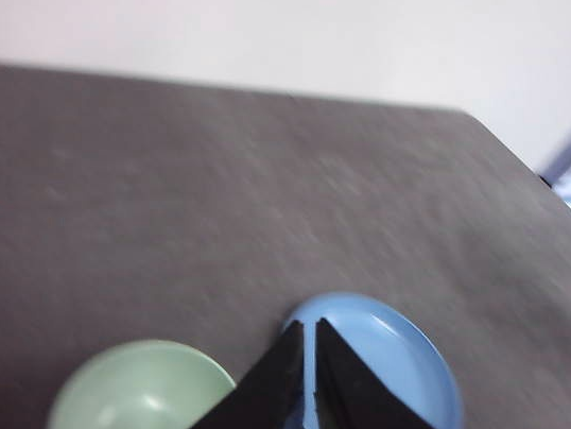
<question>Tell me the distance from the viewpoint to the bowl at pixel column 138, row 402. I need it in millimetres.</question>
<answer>411</answer>
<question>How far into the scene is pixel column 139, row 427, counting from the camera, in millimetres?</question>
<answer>403</answer>
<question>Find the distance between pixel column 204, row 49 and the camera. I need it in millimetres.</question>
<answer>802</answer>
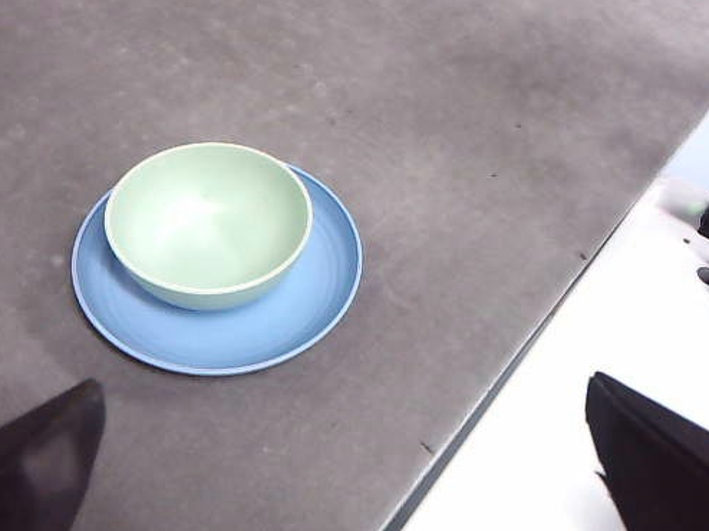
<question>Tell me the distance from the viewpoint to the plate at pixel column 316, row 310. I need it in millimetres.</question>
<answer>468</answer>
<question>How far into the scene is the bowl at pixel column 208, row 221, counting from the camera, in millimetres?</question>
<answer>503</answer>
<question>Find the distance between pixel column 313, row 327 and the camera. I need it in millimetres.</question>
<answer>457</answer>
